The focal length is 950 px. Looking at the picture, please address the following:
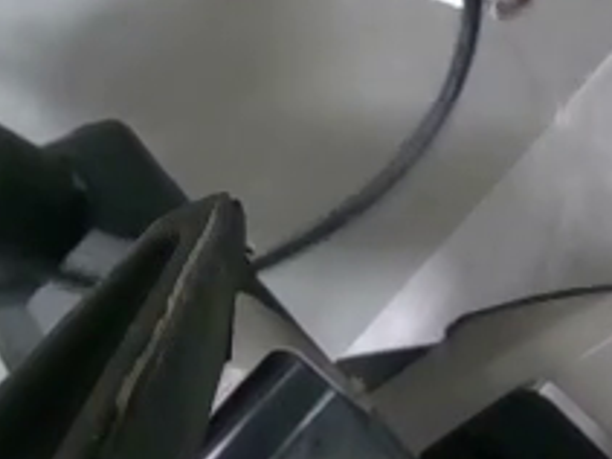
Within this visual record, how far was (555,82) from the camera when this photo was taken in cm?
93.9

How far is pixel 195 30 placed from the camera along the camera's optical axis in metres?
0.749

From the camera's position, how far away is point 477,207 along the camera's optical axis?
1050mm

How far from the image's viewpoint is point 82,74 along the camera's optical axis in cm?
73.8

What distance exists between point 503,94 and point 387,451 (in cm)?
49.2

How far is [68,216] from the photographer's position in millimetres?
603

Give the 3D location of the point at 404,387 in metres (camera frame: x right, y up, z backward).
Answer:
(0.080, -0.127, -0.760)

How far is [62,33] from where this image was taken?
715mm

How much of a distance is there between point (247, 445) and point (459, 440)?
225 millimetres

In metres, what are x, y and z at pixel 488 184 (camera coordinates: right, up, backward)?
(0.194, 0.048, -0.994)

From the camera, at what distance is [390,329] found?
3.543 feet

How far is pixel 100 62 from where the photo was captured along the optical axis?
2.415 feet

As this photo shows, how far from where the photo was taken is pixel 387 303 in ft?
3.430

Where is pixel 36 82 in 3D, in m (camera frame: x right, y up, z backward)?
(-0.181, 0.102, -0.730)
